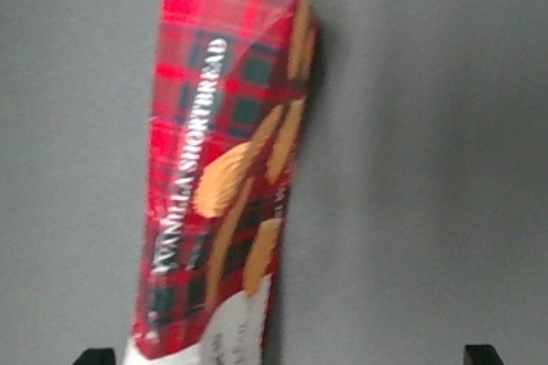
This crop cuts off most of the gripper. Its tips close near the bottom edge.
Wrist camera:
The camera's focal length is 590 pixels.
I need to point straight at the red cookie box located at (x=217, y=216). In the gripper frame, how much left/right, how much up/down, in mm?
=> left by 24 millimeters; up by 30 millimeters
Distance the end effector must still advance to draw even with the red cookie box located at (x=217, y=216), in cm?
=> 3.2 centimeters
